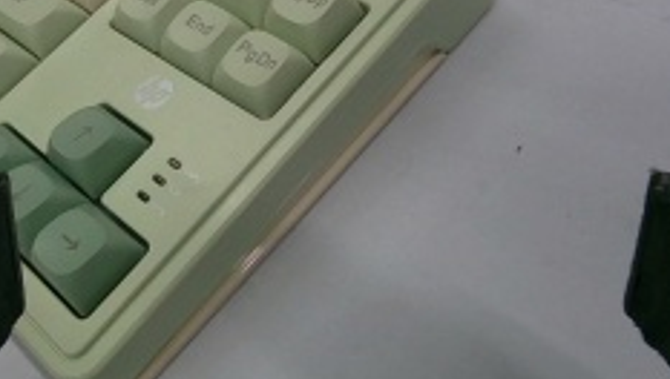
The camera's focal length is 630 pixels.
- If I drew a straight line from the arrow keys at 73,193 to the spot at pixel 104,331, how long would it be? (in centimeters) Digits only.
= 3.1
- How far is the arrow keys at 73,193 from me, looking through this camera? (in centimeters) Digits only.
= 12.9
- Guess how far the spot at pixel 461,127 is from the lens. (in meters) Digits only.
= 0.162
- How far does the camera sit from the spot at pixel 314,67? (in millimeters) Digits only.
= 143
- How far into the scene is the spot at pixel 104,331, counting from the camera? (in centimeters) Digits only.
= 11.9
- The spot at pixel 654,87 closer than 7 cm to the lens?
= No.
